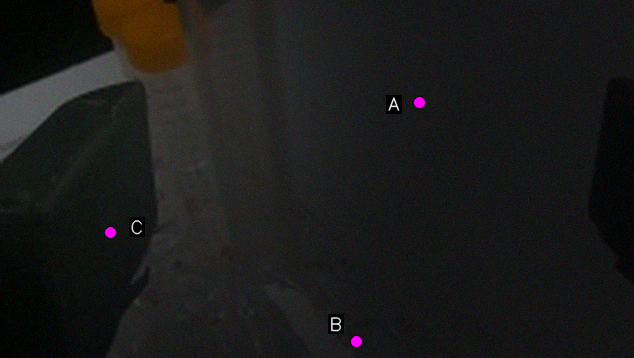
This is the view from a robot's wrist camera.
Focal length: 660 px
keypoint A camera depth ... 339 mm
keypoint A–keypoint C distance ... 270 mm
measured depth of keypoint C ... 85 mm
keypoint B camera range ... 170 mm
